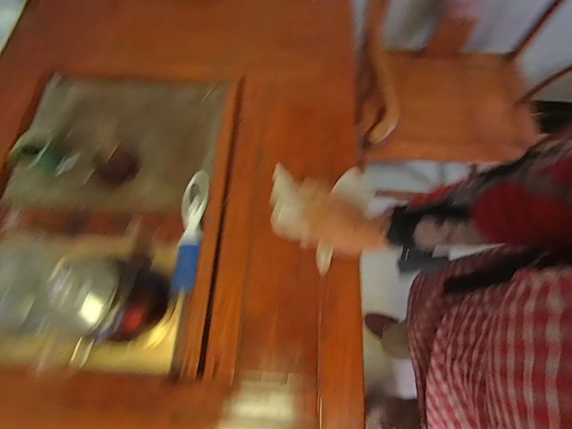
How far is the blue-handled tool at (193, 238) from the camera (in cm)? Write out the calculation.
Edge pixels: (200, 170), (180, 292)
Actual size across the line of sight: about 22.3 cm
Apparent size = sqrt((200 - 180)^2 + (292 - 170)^2) = 124 px
Focal length: about 310 px
Distance = focal length * actual size / apparent size = 310 * 22.3 / 124 = 55.8 cm
